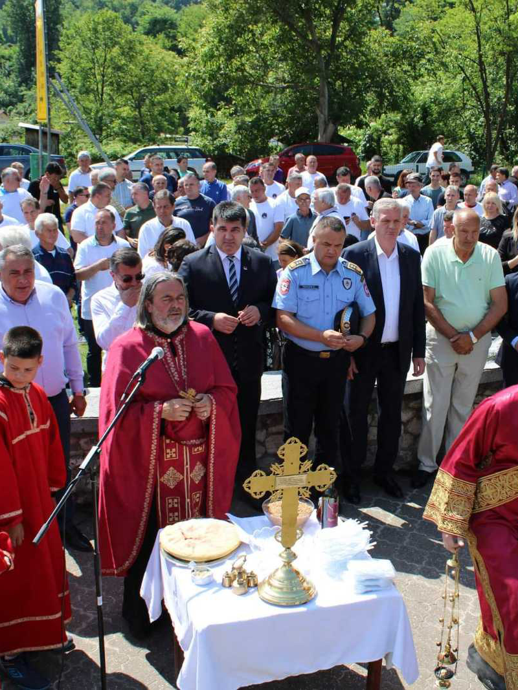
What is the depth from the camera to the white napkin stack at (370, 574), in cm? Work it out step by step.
Edge pixels: (345, 575), (395, 575)
Actual size across the line of sight ~ 23.1 cm
Size in the image = 395 - 345 = 50 px
Focal length ~ 840 px
Distance = focal length * actual size / size in the image = 840 * 23.1 / 50 = 388.1 cm
